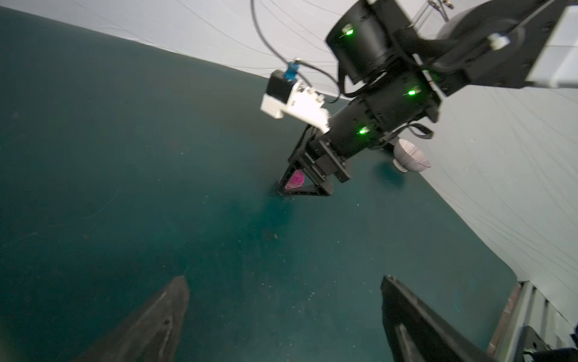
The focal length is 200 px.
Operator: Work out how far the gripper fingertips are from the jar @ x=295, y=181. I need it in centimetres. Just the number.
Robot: 22.5
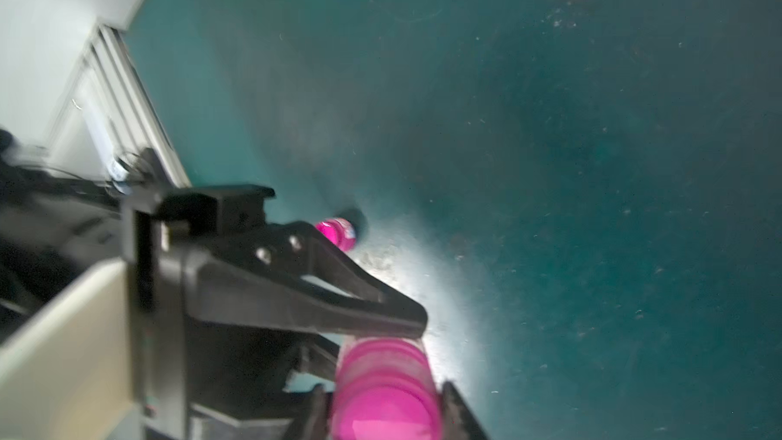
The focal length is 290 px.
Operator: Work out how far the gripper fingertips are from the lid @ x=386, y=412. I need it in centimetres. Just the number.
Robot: 1.1
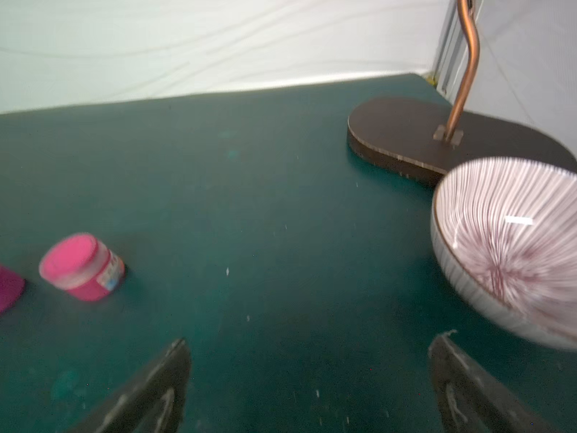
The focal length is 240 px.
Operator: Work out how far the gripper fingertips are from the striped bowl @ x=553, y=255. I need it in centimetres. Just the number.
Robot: 17.8
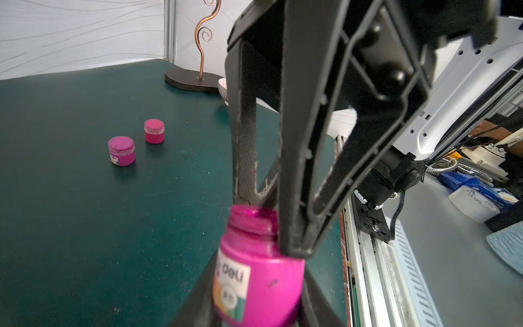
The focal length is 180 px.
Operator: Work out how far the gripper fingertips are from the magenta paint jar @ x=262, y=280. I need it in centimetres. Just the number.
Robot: 3.8
